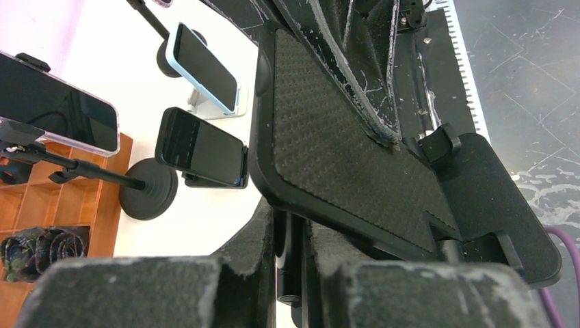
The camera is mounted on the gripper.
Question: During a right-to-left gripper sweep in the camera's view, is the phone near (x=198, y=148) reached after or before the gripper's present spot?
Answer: after

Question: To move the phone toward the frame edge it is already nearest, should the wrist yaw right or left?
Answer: right

